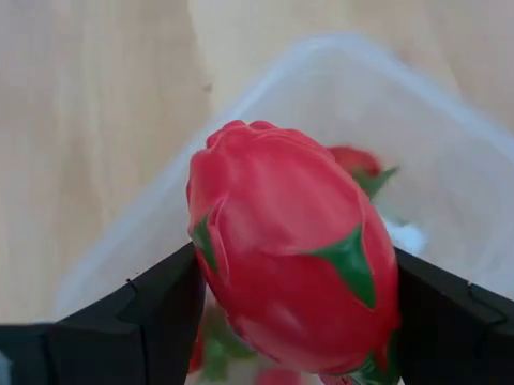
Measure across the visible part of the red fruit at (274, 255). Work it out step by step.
True size ≈ 4.2 cm
Edges: (211, 289), (369, 205)
Size in the image = sqrt((369 - 211)^2 + (289 - 205)^2) = 179 px
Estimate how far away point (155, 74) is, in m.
0.214
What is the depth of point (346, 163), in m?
0.157
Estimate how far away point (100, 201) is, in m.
0.193
